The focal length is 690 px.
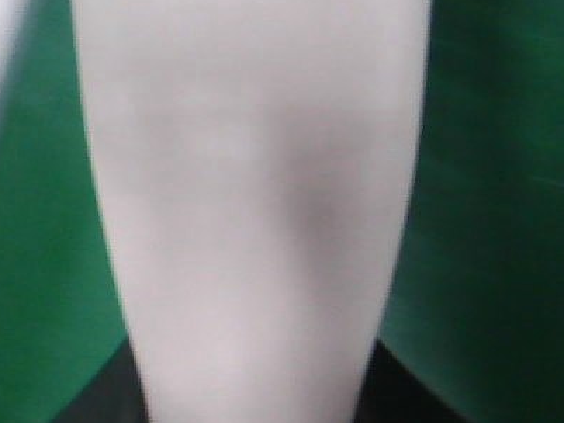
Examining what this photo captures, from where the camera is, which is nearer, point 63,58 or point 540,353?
point 63,58

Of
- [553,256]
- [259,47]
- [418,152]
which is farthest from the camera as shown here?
[553,256]

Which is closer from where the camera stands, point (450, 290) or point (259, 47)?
point (259, 47)

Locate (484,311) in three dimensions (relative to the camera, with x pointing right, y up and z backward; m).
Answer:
(0.061, -0.030, -0.215)

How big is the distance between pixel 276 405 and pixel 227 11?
46mm

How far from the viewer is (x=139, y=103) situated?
0.256 ft

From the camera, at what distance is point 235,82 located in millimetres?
76

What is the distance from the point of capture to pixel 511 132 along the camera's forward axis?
0.194 meters

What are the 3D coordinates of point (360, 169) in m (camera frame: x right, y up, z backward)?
(0.009, 0.005, -0.083)

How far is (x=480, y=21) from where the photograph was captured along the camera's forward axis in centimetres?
18.7

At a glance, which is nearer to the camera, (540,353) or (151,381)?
(151,381)

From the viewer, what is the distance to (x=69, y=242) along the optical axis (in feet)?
0.700

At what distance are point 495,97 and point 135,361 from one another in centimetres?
12.9

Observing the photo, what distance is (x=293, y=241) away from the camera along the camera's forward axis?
8.1 centimetres

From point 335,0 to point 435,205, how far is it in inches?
5.49

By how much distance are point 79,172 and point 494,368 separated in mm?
140

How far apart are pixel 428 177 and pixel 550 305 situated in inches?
2.09

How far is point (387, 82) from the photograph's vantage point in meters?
0.082

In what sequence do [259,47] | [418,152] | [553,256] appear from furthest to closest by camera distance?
[553,256] > [418,152] > [259,47]

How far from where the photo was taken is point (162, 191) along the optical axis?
0.080 metres

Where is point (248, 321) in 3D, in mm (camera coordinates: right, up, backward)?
(-4, -13, -82)

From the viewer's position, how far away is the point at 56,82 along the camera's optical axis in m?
0.199
